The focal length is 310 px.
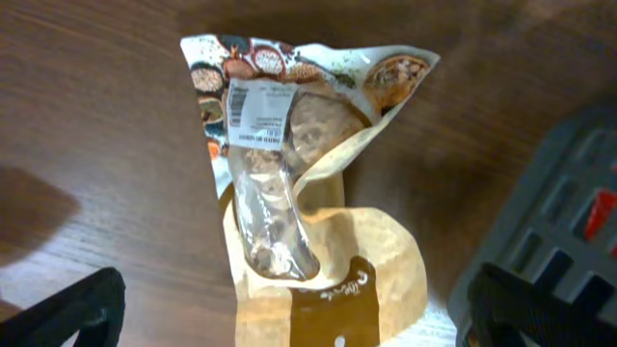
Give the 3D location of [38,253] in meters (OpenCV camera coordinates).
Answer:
(-0.205, 0.060, 0.234)

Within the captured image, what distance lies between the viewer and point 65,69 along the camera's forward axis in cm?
19.8

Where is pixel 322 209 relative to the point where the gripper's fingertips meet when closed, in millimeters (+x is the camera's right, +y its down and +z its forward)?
(9, -12, 101)

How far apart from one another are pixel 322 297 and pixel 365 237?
0.192 ft

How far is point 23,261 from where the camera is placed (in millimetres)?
236

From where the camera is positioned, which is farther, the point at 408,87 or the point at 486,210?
the point at 486,210

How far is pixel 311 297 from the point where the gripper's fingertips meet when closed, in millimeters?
139

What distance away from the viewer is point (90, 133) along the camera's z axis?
0.210 m

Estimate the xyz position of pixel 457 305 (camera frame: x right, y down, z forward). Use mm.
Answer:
(118, 104, 247)

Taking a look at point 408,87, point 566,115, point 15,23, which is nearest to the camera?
point 408,87

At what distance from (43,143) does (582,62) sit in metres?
0.365

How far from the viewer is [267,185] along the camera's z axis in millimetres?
179

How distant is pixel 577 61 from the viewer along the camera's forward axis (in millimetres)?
204

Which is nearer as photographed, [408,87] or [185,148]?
[408,87]

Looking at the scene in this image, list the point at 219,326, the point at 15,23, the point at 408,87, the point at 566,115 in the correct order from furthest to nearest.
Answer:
the point at 219,326
the point at 566,115
the point at 15,23
the point at 408,87

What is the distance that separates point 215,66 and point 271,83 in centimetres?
4.3

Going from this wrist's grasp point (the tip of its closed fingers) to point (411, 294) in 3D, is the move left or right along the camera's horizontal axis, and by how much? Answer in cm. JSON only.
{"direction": "right", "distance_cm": 5.7}

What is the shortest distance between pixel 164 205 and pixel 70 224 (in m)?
0.072

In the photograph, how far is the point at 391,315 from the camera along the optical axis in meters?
0.176

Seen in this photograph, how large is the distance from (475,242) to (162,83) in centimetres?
25.4

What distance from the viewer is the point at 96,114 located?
0.677 ft

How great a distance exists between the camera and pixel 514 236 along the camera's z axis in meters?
0.208

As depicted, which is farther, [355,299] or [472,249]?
[472,249]

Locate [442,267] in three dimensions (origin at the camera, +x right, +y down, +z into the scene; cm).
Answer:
(10.5, 7.4, 24.8)

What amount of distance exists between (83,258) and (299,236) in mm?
174

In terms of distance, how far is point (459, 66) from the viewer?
20.4 centimetres

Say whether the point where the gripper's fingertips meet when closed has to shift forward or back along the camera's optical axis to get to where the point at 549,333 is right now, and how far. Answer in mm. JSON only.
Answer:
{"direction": "back", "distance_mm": 30}
